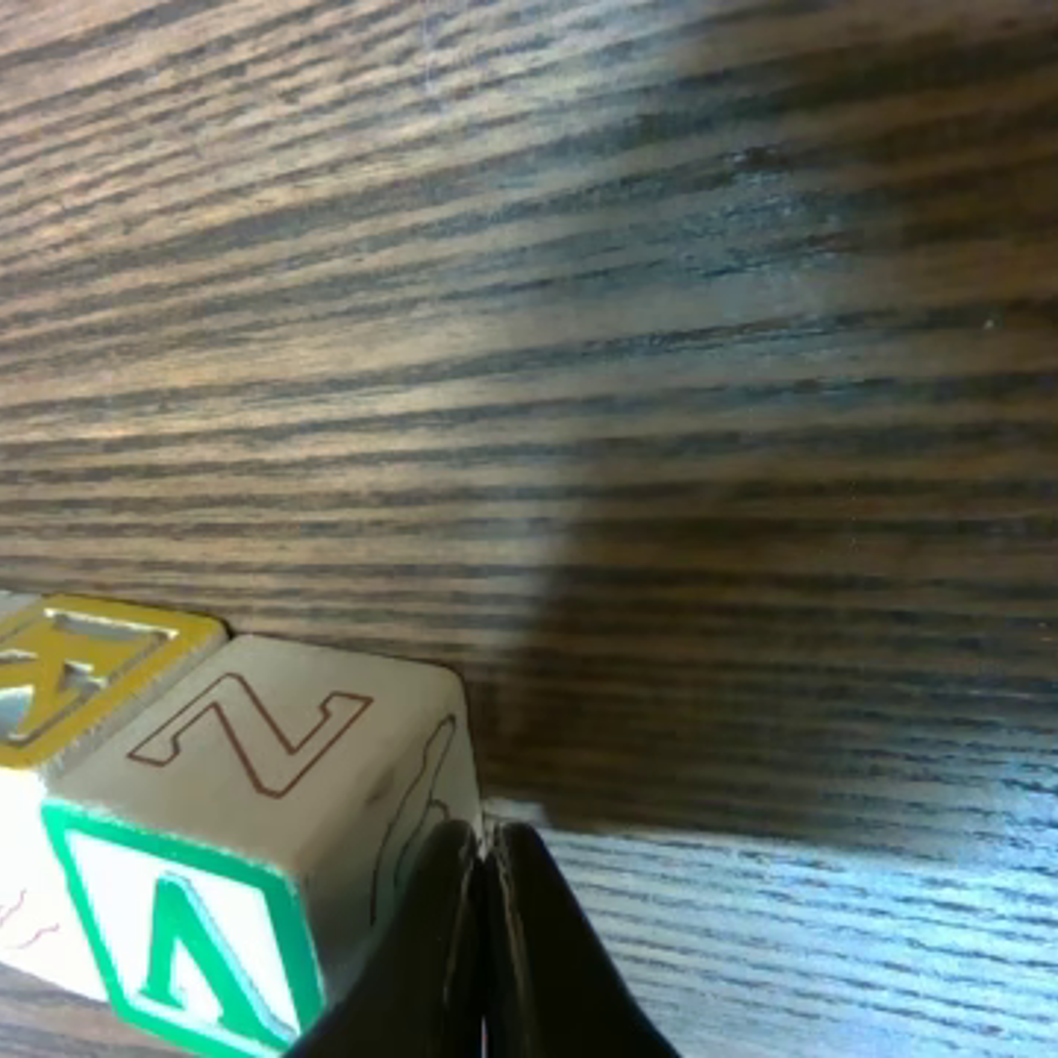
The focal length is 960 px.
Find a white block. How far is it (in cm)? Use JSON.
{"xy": [242, 818], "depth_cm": 8.1}
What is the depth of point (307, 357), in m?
0.091
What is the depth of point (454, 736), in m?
0.098
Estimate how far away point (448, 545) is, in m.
0.093
